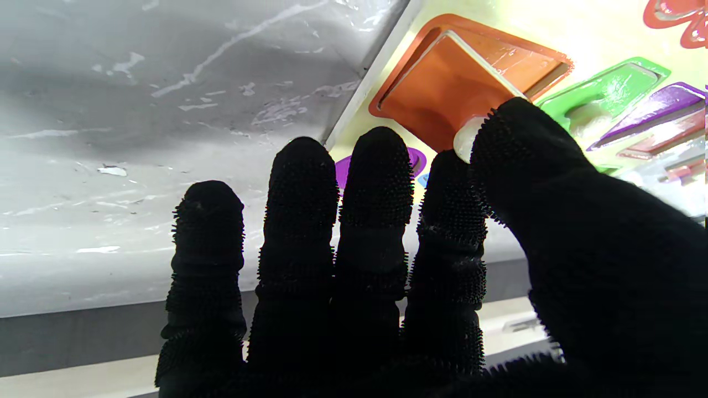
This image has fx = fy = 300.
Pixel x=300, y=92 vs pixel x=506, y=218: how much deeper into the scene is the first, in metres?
0.021
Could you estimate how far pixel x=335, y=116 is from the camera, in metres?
0.105
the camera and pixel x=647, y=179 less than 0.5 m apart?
Yes.
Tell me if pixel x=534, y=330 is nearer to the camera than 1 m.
Yes.
